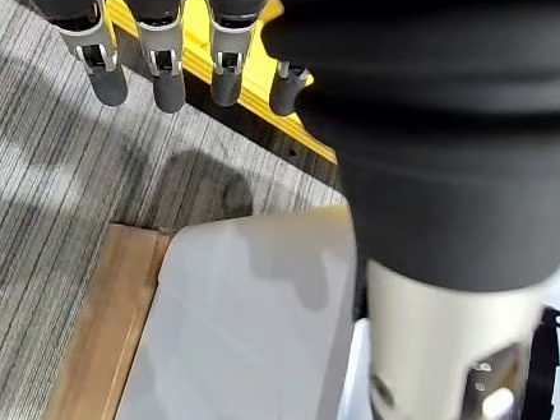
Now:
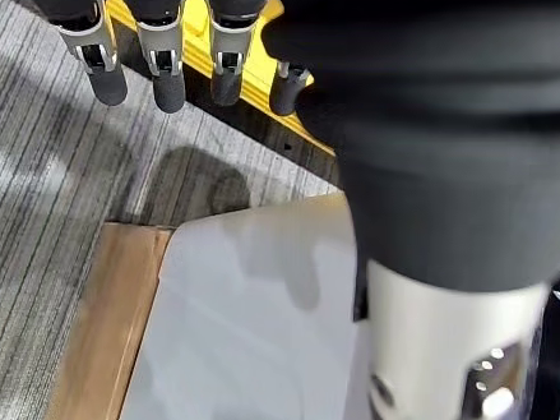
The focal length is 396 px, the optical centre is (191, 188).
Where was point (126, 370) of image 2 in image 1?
[124, 369]
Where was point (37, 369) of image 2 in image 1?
[41, 364]
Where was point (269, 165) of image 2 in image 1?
[273, 170]
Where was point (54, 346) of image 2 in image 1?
[57, 342]
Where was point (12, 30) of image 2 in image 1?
[25, 36]
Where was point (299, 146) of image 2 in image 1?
[304, 153]
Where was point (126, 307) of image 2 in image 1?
[127, 307]
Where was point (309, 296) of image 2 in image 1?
[293, 304]
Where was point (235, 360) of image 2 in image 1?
[224, 362]
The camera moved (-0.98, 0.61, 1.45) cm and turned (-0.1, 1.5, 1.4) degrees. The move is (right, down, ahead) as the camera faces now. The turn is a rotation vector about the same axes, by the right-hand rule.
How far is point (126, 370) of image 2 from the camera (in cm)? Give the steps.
Match in image 1: (124, 369)
Lens distortion: small
Without the rotation = (124, 369) rotated by (0.1, -1.5, -1.4) degrees = (118, 371)
Parallax in x = 118 − 126 = -8 px, too small to triangulate
Depth by eye ≈ 37.7 cm
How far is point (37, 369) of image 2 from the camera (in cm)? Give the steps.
Match in image 1: (41, 364)
Lens distortion: small
Without the rotation = (41, 364) rotated by (0.1, -1.5, -1.4) degrees = (34, 369)
Parallax in x = 34 − 37 = -3 px, too small to triangulate
Depth by eye ≈ 51.4 cm
